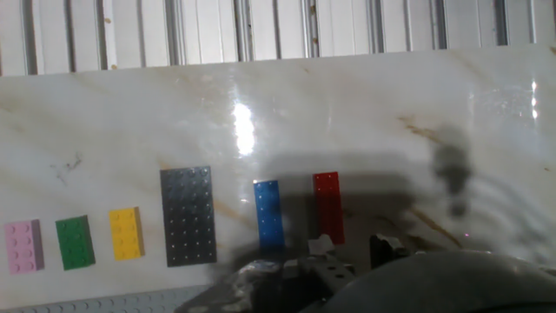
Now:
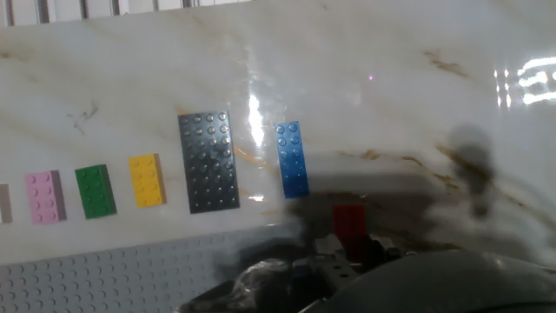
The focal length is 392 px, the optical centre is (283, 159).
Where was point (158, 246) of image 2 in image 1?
[134, 297]
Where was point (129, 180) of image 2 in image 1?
[109, 231]
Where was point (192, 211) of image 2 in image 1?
[169, 264]
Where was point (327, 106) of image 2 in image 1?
[306, 165]
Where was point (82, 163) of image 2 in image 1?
[64, 214]
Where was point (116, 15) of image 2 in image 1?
[104, 70]
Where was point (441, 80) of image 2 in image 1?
[415, 144]
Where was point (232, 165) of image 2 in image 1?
[211, 220]
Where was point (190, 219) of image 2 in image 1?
[167, 272]
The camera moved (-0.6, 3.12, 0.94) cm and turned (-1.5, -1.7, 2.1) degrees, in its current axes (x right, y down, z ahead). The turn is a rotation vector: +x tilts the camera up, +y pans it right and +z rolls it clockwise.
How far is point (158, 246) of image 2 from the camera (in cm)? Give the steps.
In image 1: (134, 297)
Lens distortion: small
Corrected for the turn = (134, 297) rotated by (1.5, 1.7, -2.1) degrees = (153, 289)
Parallax in y = 289 - 246 = 43 px
Pixels from centre = 289 - 159 = 130 px
Depth = (focal length * move down - pixels from centre * move ahead) / parallax = (392 * 3.12 - 130 * 0.94) / 43 = (1223.04 - 122.2) / 43 = 1100.84 / 43 = 25.6 cm
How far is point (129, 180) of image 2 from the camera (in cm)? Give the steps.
In image 1: (109, 231)
Lens distortion: small
Corrected for the turn = (109, 231) rotated by (1.5, 1.7, -2.1) degrees = (126, 226)
Parallax in y = 226 - 180 = 46 px
Pixels from centre = 226 - 159 = 67 px
Depth = (focal length * move down - pixels from centre * move ahead) / parallax = (392 * 3.12 - 67 * 0.94) / 46 = (1223.04 - 62.98) / 46 = 1160.06 / 46 = 25.2 cm
